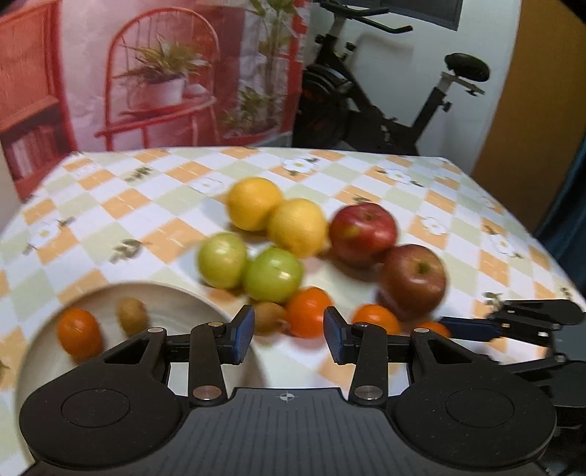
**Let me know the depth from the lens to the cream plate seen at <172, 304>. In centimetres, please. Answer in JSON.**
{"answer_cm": 19.6}

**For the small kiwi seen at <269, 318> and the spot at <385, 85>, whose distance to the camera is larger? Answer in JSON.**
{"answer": "spot at <385, 85>"}

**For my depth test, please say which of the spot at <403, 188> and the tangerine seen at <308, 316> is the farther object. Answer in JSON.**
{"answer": "spot at <403, 188>"}

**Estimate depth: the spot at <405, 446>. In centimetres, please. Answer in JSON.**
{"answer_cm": 3.9}

